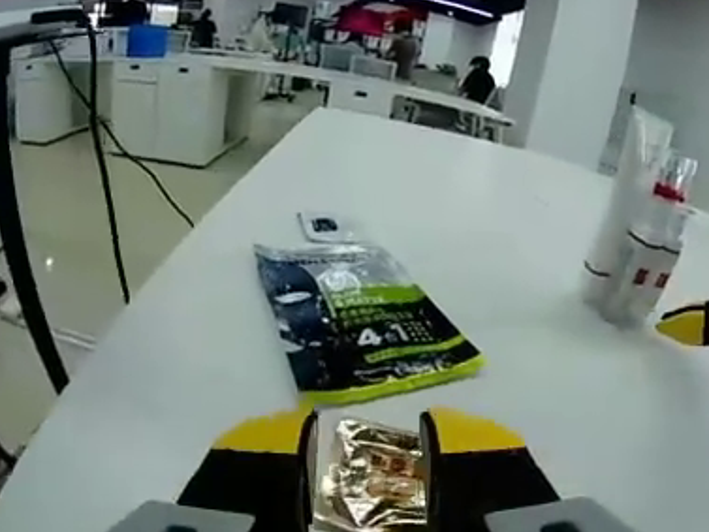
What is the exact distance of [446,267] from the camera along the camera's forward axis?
1.135 ft

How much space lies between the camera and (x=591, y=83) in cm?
231.6

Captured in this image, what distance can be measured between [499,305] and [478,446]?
233 mm

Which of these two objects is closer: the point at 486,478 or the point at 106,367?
the point at 486,478

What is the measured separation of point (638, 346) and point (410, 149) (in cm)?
56.9

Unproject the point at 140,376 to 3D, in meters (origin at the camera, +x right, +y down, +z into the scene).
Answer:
(-0.110, 0.059, 0.178)

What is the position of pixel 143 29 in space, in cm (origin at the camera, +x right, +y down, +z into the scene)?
(-156.1, -168.2, 221.9)

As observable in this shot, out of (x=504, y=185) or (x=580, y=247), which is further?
(x=504, y=185)

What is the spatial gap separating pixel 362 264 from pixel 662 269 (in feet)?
0.921

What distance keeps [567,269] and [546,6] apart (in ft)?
9.701

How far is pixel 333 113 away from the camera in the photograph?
37.65 inches

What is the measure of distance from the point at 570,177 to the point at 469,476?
38.58 inches

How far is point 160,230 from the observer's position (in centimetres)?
173.4

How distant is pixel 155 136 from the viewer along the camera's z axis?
240.4cm

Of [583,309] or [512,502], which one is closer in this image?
[512,502]

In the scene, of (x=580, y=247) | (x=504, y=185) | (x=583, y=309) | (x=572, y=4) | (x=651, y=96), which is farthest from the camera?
(x=651, y=96)

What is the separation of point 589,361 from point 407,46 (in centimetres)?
420.3

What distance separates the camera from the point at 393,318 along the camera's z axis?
0.265 meters

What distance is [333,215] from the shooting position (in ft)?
1.305

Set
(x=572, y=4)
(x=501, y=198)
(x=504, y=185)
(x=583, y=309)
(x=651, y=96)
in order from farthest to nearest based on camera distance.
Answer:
(x=651, y=96) > (x=572, y=4) > (x=504, y=185) > (x=501, y=198) > (x=583, y=309)

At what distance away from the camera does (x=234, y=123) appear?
2865 millimetres

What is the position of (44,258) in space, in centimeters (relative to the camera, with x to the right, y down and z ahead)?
(-134.3, 0.4, 133.8)

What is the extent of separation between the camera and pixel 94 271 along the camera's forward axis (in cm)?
136.6
